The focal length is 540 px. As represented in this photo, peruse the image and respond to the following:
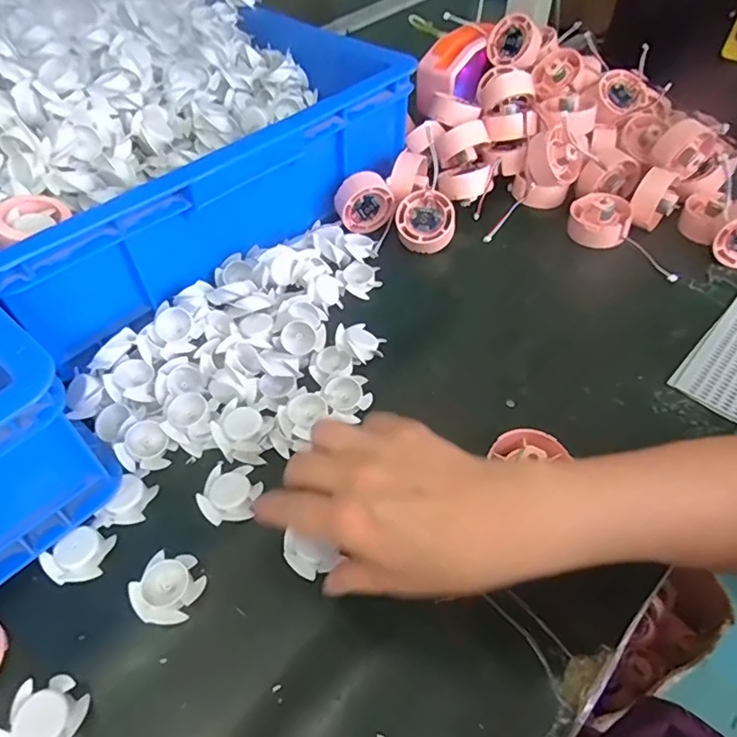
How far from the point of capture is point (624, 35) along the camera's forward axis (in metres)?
0.642

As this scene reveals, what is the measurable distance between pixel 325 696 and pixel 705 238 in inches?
19.30

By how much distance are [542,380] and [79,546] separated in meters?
0.337

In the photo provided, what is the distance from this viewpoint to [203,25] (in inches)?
21.50

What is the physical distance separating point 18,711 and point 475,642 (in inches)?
9.58

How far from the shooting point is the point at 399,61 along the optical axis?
51.1 centimetres

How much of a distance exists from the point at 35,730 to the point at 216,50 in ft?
1.896

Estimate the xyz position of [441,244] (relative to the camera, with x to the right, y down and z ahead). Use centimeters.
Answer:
(6.9, -11.6, 50.8)

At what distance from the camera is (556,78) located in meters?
0.577

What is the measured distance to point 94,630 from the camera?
0.317 metres

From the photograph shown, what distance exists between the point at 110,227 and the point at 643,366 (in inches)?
15.93

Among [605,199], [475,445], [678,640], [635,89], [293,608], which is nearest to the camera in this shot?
[293,608]

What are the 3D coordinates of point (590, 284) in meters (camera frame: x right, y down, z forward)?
(0.193, -0.073, 0.471)

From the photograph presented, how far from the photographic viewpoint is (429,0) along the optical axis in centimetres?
88.7

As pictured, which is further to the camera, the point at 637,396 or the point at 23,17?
the point at 23,17

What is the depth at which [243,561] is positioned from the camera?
0.334m

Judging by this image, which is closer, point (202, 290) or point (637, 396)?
point (637, 396)

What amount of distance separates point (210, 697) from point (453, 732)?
0.425ft

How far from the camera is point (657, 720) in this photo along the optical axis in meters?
0.401

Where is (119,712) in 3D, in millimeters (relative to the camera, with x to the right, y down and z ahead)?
(-134, 185, 292)

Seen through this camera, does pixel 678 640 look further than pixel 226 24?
Yes

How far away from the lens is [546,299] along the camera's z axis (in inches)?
18.46

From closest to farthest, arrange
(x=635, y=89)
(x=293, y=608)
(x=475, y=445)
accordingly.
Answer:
(x=293, y=608) → (x=475, y=445) → (x=635, y=89)
